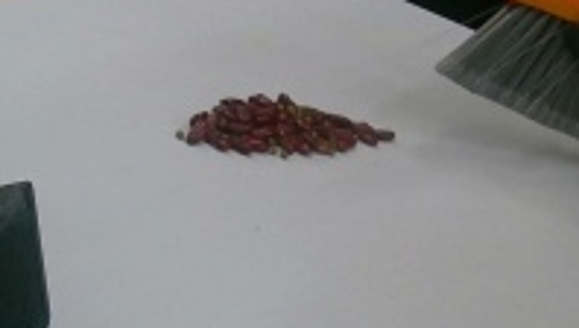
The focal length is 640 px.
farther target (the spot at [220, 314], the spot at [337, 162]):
the spot at [337, 162]
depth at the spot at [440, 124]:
17 inches
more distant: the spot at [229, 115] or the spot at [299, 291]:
the spot at [229, 115]
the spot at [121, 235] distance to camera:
11 inches
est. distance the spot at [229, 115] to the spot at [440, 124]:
6 inches
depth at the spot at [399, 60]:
21 inches
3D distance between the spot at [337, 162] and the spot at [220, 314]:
6 inches
